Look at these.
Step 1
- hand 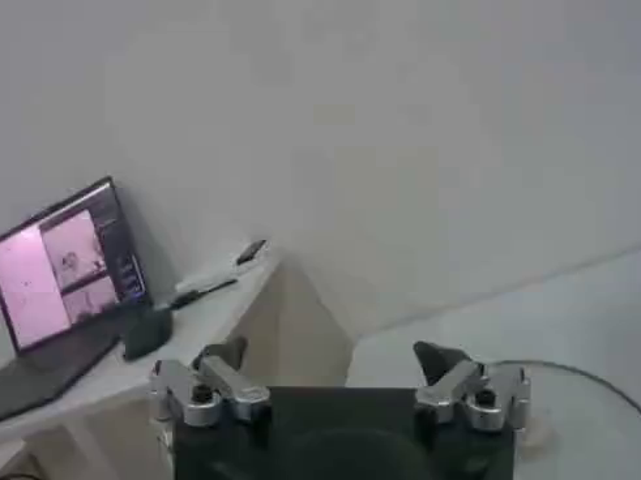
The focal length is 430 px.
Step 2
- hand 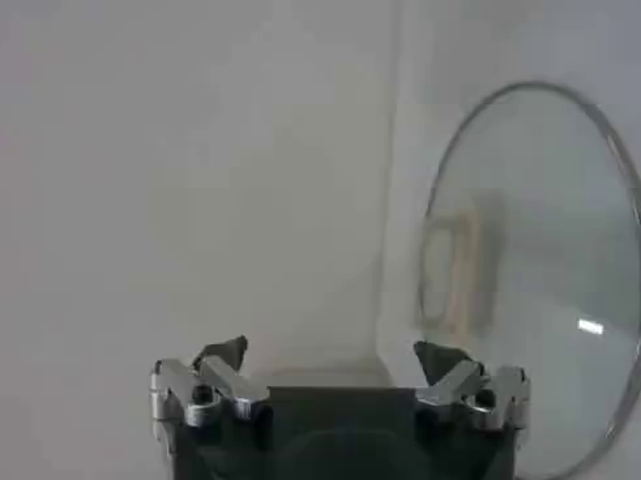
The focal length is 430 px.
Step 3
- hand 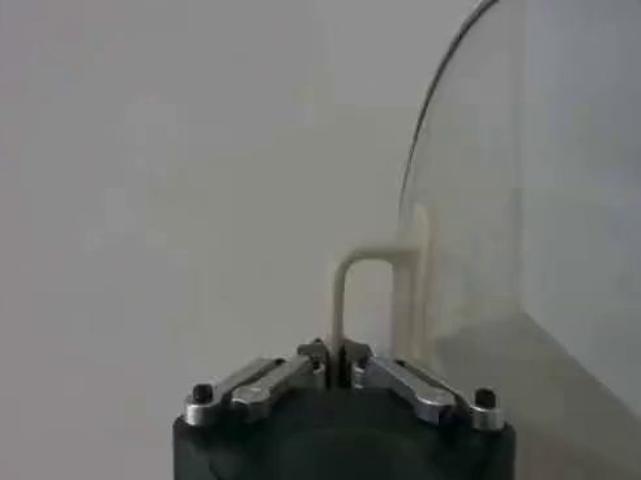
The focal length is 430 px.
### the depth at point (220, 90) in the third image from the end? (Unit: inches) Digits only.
28.6

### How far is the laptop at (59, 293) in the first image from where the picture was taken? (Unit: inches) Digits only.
33.6

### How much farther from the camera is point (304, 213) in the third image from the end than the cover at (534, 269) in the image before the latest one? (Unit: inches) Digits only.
17.7

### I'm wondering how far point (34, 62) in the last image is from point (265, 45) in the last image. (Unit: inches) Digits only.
12.3

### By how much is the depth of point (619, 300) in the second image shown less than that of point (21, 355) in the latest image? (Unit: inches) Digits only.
15.5

